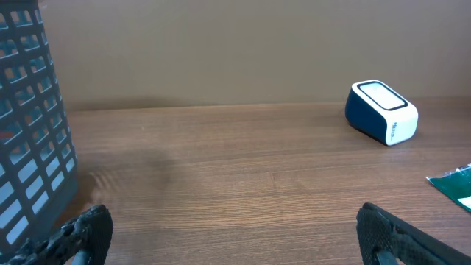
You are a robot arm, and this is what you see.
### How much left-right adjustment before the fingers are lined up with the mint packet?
Right by 0.317 m.

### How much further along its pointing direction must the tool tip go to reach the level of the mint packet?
Approx. 0.209 m.

